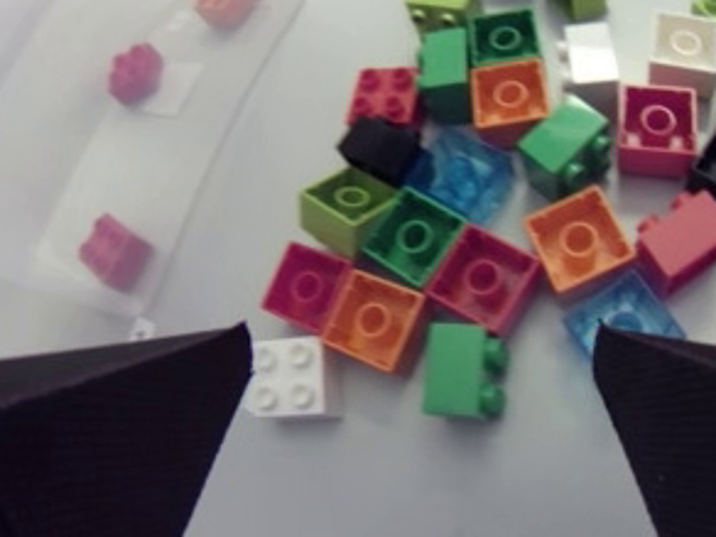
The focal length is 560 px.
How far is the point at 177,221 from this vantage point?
28.5 centimetres

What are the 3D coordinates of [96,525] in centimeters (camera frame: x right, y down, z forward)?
(-3.4, 3.3, 6.0)

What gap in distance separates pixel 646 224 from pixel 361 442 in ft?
0.45

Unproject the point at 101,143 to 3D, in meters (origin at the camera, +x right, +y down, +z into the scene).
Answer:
(-0.114, -0.051, 0.223)

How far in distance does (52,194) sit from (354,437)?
0.16 metres

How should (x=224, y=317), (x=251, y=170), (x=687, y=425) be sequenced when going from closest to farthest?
(x=687, y=425) → (x=224, y=317) → (x=251, y=170)

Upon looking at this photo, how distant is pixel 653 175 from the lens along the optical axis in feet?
0.66

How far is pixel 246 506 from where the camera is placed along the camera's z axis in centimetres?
22.7

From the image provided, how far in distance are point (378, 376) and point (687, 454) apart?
158 mm

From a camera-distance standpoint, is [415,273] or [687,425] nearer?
[687,425]

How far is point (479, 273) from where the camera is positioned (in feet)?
0.67

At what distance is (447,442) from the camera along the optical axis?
8.05 inches

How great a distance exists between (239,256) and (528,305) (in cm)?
14.1

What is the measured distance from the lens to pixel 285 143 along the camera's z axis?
0.28 m

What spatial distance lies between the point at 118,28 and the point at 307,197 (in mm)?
112

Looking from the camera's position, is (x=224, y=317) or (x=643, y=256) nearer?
(x=643, y=256)

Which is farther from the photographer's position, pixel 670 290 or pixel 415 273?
pixel 415 273

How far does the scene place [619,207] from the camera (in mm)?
206

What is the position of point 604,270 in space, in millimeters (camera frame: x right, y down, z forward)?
(85, 2, 179)

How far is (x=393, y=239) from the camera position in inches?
8.91

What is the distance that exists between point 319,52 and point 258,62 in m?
0.04

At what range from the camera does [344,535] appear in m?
0.21

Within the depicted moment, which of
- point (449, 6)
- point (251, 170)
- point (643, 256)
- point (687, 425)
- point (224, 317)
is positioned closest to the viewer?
point (687, 425)
